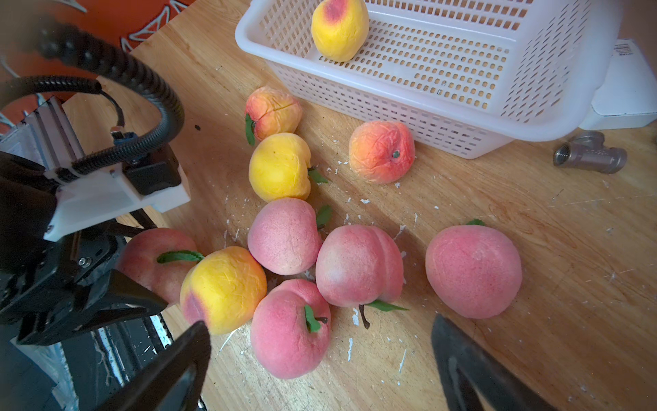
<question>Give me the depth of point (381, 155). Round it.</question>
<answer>23 cm</answer>
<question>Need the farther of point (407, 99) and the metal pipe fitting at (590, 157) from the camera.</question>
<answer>the metal pipe fitting at (590, 157)</answer>
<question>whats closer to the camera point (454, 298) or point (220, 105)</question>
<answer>point (454, 298)</answer>
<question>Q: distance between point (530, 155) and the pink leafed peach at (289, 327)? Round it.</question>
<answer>32 cm</answer>
